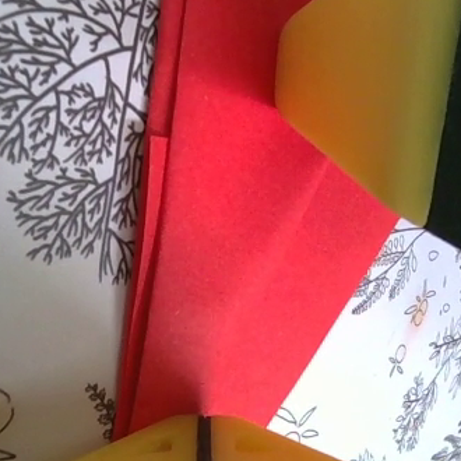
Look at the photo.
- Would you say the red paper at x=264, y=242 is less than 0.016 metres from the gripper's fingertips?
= No
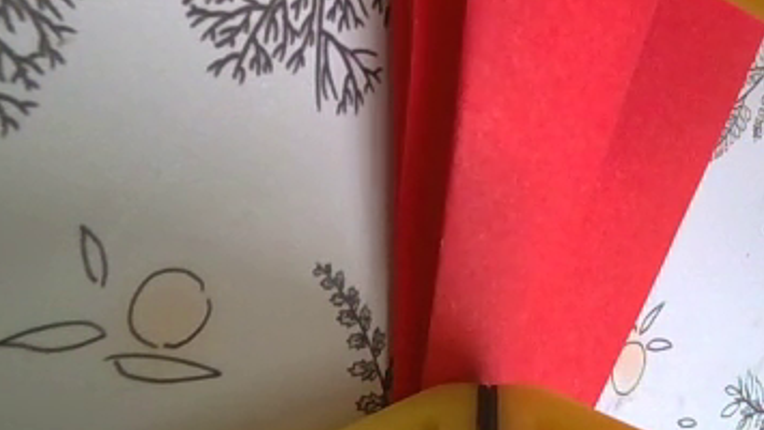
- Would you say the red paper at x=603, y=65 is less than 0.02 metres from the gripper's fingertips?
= No
